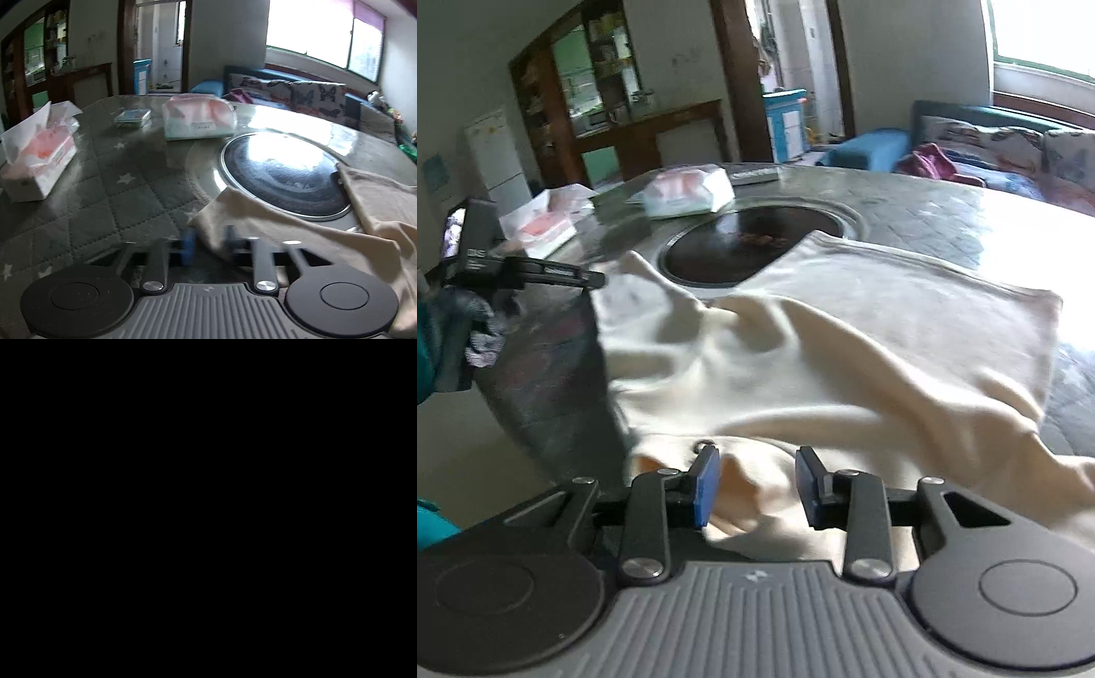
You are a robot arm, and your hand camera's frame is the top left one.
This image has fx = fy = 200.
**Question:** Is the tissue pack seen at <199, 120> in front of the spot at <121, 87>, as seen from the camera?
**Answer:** Yep.

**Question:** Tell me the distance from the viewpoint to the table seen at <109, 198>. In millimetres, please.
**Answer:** 208 millimetres.

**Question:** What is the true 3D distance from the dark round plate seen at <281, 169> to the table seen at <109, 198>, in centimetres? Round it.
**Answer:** 25 centimetres.

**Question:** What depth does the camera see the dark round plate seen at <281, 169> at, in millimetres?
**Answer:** 289 millimetres.

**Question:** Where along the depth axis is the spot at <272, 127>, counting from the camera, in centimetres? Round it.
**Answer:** 43 centimetres.

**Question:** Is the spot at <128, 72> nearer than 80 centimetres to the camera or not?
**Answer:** Nope.

